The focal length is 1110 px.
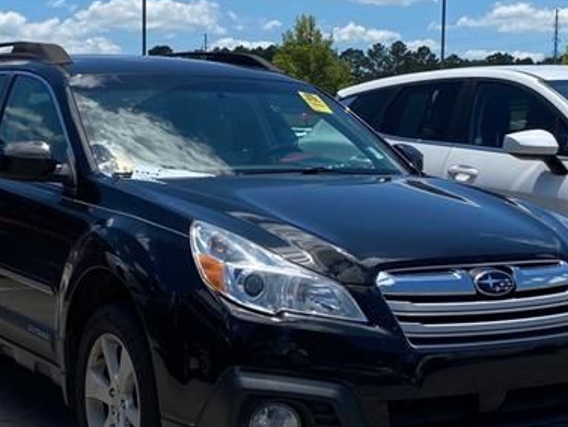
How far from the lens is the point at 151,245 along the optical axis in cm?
392

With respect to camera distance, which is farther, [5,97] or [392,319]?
[5,97]

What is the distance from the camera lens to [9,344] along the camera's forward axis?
5113 millimetres

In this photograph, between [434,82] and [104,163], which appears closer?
[104,163]

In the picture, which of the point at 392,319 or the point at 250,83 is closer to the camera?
the point at 392,319

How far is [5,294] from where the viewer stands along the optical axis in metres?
5.09

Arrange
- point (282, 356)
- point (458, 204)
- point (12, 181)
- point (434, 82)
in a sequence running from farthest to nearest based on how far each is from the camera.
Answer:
point (434, 82) > point (12, 181) > point (458, 204) > point (282, 356)

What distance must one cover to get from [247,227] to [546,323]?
3.52ft

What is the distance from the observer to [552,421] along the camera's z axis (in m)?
3.81

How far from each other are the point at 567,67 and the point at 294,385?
466cm

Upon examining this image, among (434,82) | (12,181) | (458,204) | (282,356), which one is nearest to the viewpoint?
(282,356)

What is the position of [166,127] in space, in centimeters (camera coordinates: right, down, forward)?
(-52, -38, 487)

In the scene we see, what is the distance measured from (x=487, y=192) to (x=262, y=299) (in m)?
1.54

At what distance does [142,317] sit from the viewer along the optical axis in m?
3.83

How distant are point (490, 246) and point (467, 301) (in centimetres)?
27

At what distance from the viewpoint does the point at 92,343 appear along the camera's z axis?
4181mm

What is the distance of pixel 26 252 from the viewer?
4.84 metres

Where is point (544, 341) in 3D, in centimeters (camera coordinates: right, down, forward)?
(88, 43, 375)

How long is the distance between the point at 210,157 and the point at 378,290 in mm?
1416

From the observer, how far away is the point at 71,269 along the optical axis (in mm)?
4354

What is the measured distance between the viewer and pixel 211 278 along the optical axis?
367cm

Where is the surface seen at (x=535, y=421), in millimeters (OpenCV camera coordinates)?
(861, 712, 3788)

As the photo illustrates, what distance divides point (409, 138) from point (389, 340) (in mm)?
4232
